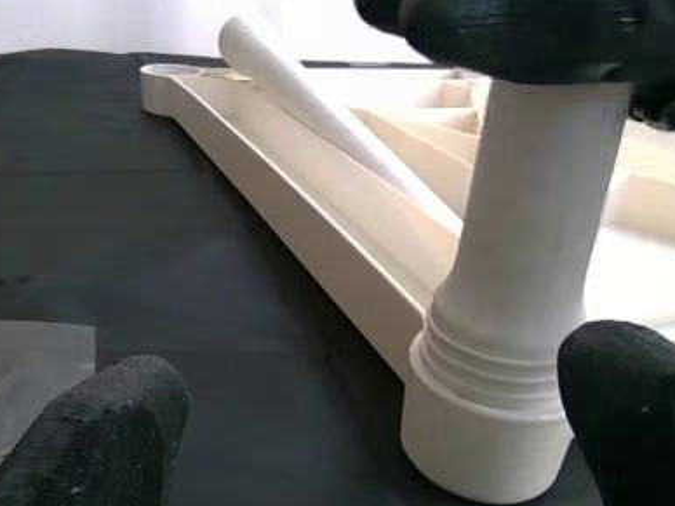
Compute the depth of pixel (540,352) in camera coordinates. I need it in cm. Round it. 19 cm.
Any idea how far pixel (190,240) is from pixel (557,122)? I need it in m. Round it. 0.24 m or so.
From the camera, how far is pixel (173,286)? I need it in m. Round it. About 0.32 m from the camera.
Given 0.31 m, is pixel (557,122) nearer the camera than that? yes
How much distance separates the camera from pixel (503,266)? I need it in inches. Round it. Maybe 8 in.
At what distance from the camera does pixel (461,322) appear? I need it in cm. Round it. The camera is 20 cm from pixel (461,322).
